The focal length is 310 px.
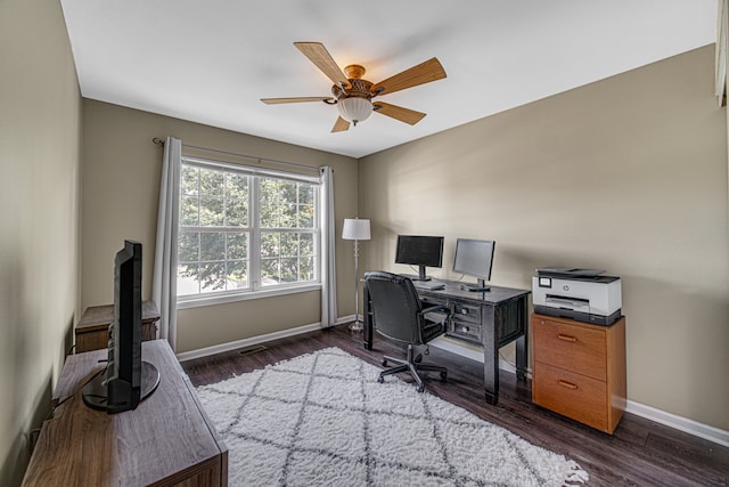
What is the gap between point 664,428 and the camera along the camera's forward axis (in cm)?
206

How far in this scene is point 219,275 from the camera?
345 cm

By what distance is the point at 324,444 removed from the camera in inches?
74.4

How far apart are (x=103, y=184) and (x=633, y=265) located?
4.30 meters

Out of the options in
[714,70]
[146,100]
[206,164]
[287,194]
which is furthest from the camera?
[287,194]

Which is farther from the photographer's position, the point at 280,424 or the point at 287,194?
the point at 287,194

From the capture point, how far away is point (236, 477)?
164 cm

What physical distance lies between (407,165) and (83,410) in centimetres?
357

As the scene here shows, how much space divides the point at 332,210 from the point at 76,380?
3168 millimetres

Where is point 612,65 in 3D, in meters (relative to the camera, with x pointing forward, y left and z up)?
(2.18, -1.72, 1.23)

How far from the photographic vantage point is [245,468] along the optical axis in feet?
5.59

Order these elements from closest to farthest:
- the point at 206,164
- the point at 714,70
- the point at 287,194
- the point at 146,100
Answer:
the point at 714,70, the point at 146,100, the point at 206,164, the point at 287,194

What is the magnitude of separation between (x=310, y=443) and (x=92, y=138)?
3012 mm

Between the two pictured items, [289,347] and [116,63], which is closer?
[116,63]

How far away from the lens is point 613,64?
2.16m

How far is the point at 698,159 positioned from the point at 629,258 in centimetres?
73

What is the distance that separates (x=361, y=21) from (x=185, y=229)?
2.59m

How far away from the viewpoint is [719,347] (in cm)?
193

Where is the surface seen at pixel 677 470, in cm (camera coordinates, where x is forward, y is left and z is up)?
(170, -170, -123)

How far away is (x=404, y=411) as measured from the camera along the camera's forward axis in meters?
2.25

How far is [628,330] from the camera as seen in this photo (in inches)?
88.7

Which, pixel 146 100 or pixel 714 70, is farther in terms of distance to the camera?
pixel 146 100

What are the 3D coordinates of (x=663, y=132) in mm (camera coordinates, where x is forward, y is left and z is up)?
(2123, -2023, 748)
